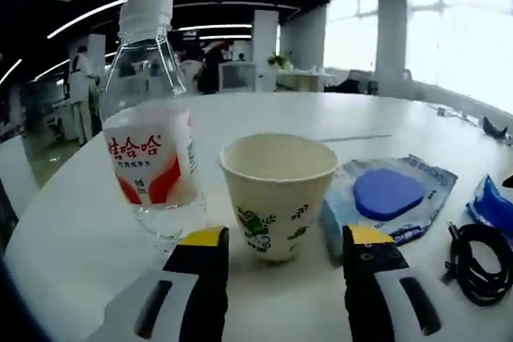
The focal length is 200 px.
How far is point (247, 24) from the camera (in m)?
5.219
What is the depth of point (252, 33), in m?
5.031
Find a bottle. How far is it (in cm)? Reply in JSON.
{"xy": [143, 108], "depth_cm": 7.5}
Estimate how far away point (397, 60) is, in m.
2.371
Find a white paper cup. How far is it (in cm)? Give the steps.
Position in the image: (284, 175)
Opposite edges: (246, 241), (288, 134)
Apparent size = sqrt((288 - 246)^2 + (241 - 134)^2) = 115 px
Real size: about 8.3 cm
Distance from the camera = focal length * real size / apparent size = 200 * 8.3 / 115 = 14.4 cm
